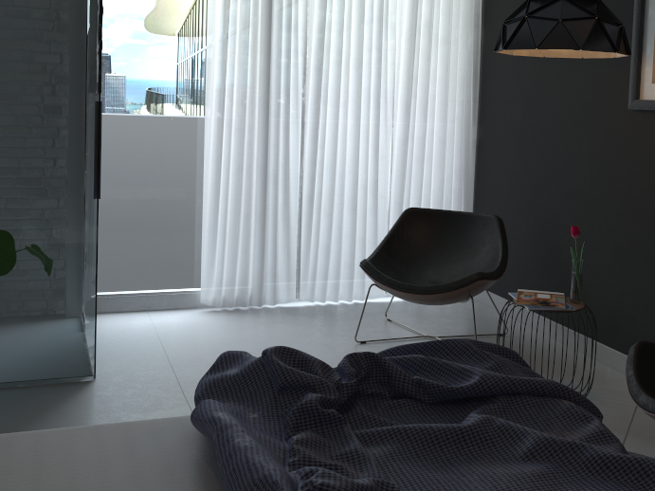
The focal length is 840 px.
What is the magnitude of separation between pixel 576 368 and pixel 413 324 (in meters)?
1.08

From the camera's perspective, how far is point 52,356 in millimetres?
3895

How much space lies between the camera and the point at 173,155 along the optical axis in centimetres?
514

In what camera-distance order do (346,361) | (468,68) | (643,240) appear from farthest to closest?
(468,68), (643,240), (346,361)

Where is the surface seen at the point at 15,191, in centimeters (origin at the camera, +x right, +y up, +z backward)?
(-135, 24, -372)

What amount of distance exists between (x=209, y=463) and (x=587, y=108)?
10.3ft

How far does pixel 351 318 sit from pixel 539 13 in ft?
7.73

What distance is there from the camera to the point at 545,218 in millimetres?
4855

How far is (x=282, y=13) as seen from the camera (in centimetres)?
504

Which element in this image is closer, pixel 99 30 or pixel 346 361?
pixel 346 361

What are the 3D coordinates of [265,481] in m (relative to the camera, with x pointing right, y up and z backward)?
(-0.11, -0.42, -1.55)

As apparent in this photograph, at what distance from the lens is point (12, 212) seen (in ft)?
12.2

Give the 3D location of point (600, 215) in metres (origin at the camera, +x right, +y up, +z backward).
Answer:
(1.44, 0.16, -4.35)

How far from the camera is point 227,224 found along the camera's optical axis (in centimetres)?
522

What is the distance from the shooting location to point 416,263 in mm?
4924

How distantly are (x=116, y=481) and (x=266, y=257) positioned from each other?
3.37 metres

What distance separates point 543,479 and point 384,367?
0.56 meters

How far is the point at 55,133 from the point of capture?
3721 mm

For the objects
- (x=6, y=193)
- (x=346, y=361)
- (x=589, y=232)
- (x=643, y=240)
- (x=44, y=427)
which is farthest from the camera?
(x=589, y=232)

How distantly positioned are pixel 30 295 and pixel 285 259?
184 cm

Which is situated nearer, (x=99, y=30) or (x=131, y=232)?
(x=99, y=30)

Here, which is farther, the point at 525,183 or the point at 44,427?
the point at 525,183

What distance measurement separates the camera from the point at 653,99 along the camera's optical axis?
12.8 ft
